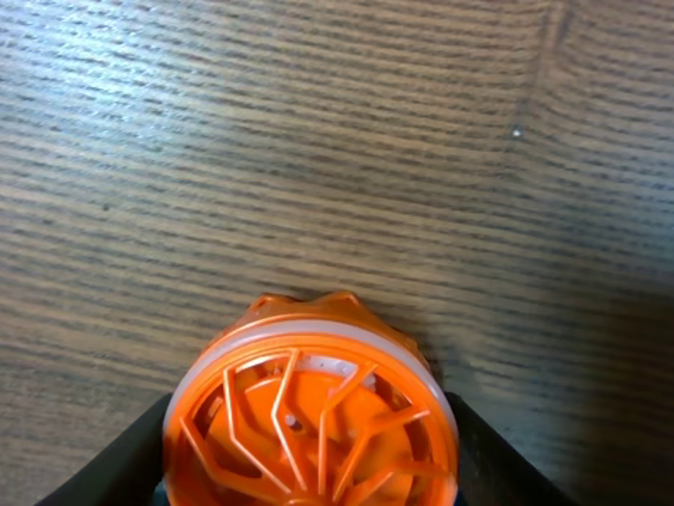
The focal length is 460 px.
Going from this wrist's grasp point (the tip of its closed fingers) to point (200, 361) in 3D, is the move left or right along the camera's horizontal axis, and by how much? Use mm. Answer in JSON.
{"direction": "left", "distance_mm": 17}

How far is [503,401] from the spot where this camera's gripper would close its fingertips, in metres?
0.042

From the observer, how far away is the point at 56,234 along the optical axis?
0.302 ft

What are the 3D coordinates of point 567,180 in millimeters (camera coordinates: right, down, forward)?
(45, -14, 91)

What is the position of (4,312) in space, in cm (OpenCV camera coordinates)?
(-7.3, 1.3, 9.5)

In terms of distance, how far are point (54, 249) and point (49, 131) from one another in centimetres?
2.4

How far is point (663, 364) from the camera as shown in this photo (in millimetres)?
99

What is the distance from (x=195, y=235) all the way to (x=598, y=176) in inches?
3.19

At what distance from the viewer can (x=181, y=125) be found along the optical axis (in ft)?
0.288

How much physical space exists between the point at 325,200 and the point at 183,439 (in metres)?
0.050

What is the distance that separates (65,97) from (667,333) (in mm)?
132

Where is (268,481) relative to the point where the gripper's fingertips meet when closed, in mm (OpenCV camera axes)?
(-5, 3, -22)

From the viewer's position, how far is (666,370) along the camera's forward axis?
0.327 ft

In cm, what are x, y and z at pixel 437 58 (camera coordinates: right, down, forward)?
(1.9, -3.7, 8.6)

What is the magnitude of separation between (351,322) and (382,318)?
0.019m

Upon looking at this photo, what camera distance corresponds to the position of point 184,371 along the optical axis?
0.323ft

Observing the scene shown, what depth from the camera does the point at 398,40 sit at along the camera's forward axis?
0.086 m

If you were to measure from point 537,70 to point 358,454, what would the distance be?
7.6 centimetres

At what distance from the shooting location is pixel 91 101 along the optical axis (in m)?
0.087

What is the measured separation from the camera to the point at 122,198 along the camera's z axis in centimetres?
9.1

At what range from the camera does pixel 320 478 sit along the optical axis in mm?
72
